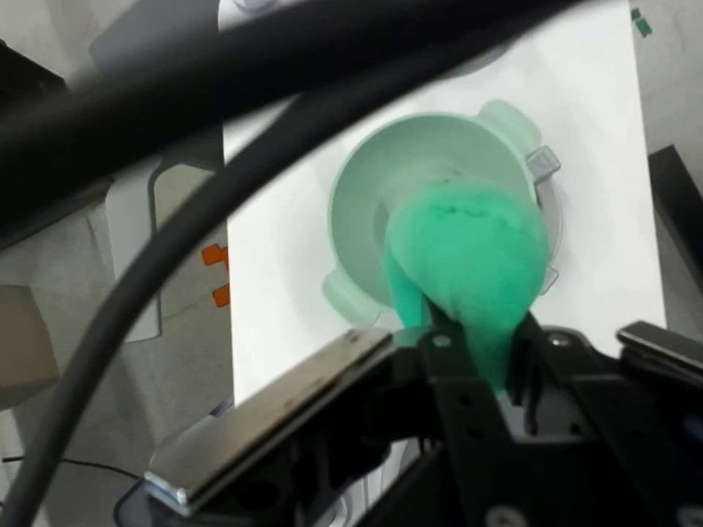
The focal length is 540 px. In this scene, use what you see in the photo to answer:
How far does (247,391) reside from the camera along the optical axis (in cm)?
40.6

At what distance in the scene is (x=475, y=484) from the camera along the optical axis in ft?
0.246

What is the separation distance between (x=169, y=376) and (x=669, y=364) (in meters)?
1.531

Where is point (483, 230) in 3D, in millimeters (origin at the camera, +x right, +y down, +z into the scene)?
(36, -9, 143)

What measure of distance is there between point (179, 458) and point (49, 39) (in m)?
1.901

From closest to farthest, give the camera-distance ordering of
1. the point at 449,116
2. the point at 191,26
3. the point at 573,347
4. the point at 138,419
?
the point at 573,347, the point at 449,116, the point at 191,26, the point at 138,419

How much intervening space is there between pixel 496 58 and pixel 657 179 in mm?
958

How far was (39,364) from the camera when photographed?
152.2cm

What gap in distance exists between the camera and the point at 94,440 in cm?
153.2

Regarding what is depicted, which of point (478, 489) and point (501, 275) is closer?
point (478, 489)

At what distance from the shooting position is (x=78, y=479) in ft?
5.027

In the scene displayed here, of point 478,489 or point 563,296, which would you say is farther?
point 563,296

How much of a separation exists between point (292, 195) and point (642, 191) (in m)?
0.248

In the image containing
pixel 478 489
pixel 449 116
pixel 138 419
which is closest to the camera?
pixel 478 489

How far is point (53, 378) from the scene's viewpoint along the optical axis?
5.077 feet

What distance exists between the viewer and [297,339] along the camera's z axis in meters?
0.400

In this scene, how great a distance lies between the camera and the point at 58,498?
5.050ft

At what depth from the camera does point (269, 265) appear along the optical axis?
41.5cm

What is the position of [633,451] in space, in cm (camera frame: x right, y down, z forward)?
(4.4, 2.9, 8.1)

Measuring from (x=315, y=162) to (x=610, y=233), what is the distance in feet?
0.715

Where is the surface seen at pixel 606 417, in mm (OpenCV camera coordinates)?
(44, 27, 91)

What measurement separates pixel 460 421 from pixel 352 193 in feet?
0.848

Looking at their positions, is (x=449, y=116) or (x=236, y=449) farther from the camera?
(x=449, y=116)
